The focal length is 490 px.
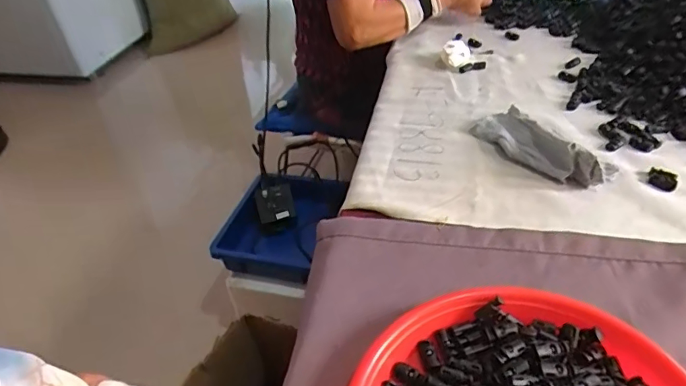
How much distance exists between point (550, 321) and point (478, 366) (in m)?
0.077

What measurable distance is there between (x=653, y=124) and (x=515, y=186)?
8.72 inches

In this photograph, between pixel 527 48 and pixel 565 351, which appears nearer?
pixel 565 351

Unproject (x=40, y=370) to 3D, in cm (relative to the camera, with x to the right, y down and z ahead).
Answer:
(-15.8, 9.3, 25.6)

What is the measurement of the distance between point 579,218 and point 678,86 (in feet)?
0.949

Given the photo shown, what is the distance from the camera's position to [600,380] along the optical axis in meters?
0.373

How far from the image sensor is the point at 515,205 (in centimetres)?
55.0

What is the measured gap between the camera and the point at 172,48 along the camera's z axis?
2.366 metres

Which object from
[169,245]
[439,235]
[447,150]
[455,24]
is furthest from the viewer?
[169,245]

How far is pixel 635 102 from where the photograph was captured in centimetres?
66.6

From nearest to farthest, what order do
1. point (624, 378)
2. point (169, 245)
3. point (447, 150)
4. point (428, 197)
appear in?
point (624, 378) < point (428, 197) < point (447, 150) < point (169, 245)

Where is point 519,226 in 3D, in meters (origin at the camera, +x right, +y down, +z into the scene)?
(0.188, 0.036, 0.523)

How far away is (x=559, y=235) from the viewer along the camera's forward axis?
50.2cm

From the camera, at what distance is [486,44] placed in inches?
35.06

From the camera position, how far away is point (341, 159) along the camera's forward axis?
1.116 metres

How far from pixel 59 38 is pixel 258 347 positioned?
1774 mm

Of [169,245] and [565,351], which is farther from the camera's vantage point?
[169,245]

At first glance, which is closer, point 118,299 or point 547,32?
point 547,32

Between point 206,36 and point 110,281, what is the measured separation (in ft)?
4.073

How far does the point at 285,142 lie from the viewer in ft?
3.762

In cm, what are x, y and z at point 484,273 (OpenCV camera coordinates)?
(14.0, 8.0, 48.6)

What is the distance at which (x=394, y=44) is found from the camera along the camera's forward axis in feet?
3.037

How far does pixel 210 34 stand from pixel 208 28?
45 millimetres
